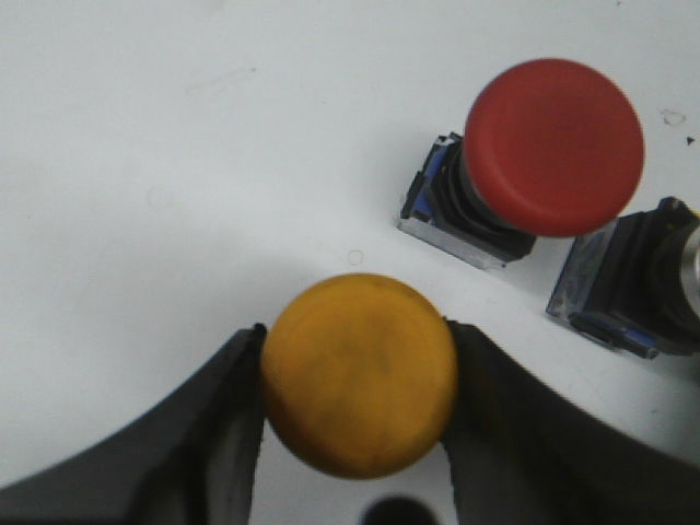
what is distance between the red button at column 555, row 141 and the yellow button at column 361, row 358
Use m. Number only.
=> 0.059
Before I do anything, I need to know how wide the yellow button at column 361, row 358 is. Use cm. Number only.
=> 3.9
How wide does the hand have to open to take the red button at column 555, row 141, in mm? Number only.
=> 37
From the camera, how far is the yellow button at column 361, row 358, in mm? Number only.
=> 105
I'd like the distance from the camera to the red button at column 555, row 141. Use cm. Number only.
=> 11.1
